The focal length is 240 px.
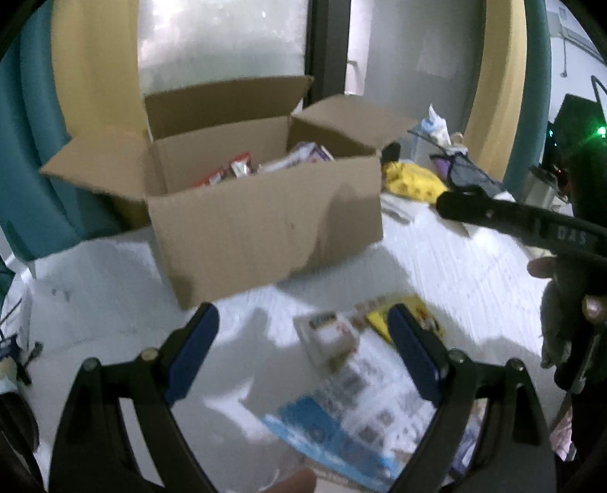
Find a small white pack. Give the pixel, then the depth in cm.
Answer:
(327,339), 20.2 cm

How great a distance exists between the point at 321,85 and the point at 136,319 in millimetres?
512

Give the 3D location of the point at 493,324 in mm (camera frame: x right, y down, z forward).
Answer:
(253, 104, 227)

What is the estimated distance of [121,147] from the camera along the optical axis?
0.212m

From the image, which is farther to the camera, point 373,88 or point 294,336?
point 373,88

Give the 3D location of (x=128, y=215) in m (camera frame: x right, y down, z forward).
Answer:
(-0.285, -0.050, 0.305)

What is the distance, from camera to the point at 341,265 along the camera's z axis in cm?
30.1

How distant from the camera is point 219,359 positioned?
0.648 feet

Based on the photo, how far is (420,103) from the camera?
569 millimetres

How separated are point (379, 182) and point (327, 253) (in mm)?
113

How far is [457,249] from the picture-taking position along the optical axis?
0.334m

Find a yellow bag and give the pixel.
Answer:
[414,183]

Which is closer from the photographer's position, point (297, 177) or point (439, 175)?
point (297, 177)

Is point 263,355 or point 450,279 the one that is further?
point 450,279

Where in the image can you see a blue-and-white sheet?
(352,415)

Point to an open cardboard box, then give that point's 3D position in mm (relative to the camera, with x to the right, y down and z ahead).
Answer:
(264,222), at (-36, -22, 213)

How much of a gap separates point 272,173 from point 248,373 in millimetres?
184

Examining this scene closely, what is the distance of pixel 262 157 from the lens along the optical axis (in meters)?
0.437

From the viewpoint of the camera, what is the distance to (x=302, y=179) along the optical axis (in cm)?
22.0

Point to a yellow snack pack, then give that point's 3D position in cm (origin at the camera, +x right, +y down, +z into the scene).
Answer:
[419, 307], at (12.2, 6.4, 22.2)

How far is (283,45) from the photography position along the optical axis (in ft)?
1.155

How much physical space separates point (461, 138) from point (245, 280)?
549mm
